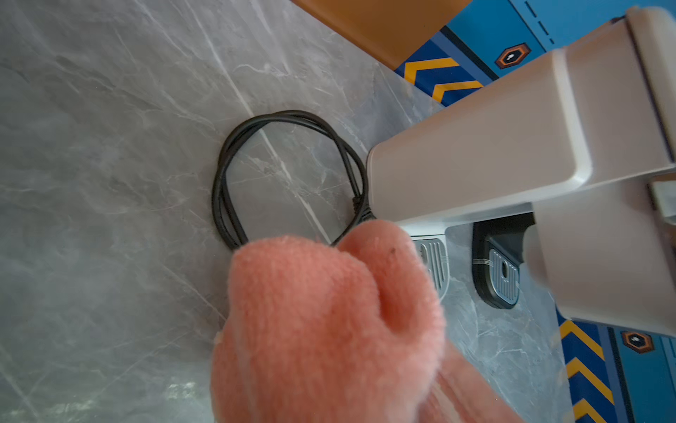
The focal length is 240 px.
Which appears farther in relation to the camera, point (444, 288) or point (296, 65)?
point (444, 288)

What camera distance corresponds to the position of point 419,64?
40.2 cm

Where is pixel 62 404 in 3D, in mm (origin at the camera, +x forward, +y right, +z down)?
(137, -156, 108)

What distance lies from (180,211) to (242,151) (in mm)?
74

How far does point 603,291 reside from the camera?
0.149m

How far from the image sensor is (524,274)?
51.0 centimetres

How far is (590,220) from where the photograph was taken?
151mm

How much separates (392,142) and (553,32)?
0.308 meters

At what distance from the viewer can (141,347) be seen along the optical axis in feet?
0.526

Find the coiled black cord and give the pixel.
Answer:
(288, 115)

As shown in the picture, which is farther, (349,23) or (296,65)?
(349,23)

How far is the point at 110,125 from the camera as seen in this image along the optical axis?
0.567 ft

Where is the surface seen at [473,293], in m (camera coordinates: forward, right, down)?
(0.390, 0.236, 0.133)

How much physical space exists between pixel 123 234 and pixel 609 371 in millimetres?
933

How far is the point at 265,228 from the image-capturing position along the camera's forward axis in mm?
223

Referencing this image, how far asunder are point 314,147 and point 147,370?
0.226 metres

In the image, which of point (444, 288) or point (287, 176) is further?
point (444, 288)

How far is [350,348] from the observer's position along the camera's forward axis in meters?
0.054
